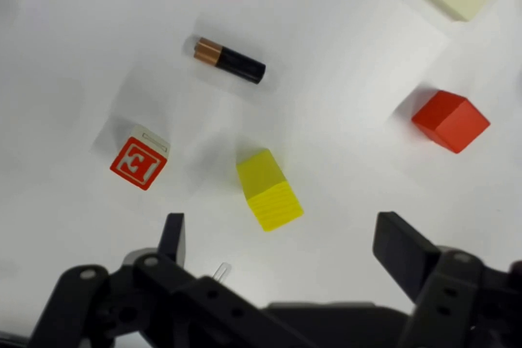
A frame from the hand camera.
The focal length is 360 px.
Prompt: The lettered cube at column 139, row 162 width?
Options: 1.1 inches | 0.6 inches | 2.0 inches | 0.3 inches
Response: 1.1 inches

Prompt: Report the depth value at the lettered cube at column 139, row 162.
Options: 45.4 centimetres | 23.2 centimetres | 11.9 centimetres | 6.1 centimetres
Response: 23.2 centimetres

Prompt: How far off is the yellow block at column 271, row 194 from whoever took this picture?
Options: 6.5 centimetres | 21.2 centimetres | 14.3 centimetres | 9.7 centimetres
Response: 21.2 centimetres

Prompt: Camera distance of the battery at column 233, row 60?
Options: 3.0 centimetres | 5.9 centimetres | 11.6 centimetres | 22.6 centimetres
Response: 22.6 centimetres

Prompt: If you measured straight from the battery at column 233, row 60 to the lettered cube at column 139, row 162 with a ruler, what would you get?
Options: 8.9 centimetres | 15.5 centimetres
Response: 8.9 centimetres

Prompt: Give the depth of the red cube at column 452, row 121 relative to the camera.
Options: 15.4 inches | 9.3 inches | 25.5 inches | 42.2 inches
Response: 9.3 inches

